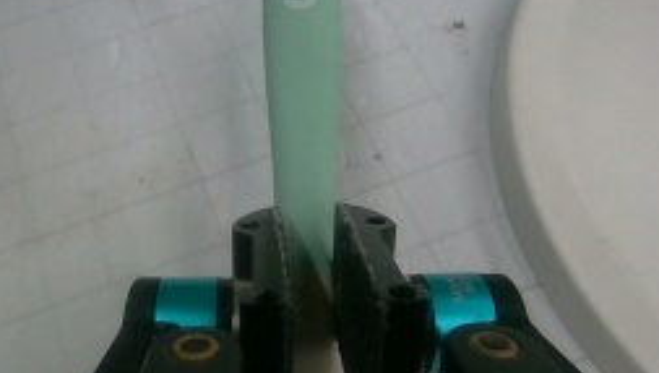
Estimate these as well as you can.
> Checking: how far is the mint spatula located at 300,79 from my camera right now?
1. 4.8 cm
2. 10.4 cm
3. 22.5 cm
2.
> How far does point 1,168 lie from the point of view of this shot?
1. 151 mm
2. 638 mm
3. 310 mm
1.
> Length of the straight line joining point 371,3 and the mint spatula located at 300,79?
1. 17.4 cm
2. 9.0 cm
2.
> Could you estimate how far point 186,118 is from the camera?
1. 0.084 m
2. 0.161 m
2.
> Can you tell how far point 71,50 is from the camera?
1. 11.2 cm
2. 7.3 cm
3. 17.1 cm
3.
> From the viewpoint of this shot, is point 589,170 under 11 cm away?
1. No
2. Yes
1.
